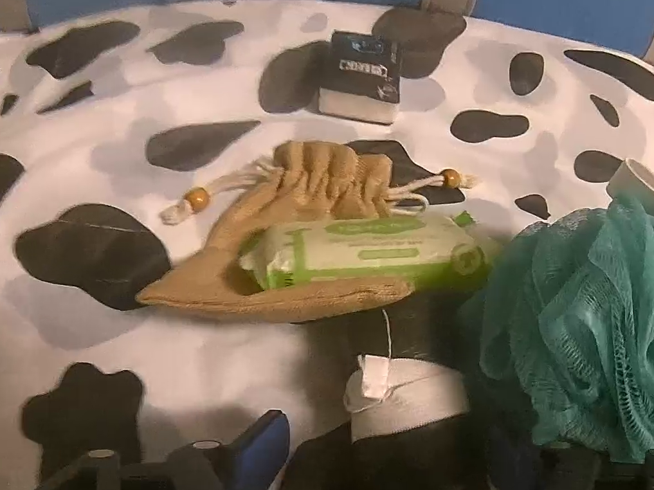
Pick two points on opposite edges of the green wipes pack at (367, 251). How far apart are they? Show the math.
Physical span ~ 9.4 cm
Endpoints: (244, 251), (483, 251)
Span in pixels = 483 - 244 = 239 px
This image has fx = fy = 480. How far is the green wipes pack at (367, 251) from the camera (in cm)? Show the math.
Depth = focal length * physical span / span in pixels = 480 * 9.4 / 239 = 18.9 cm
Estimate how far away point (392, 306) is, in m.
0.169
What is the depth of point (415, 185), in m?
0.241
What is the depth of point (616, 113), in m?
0.315
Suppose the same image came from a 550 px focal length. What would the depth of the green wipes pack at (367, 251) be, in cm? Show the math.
Depth = focal length * physical span / span in pixels = 550 * 9.4 / 239 = 21.6 cm
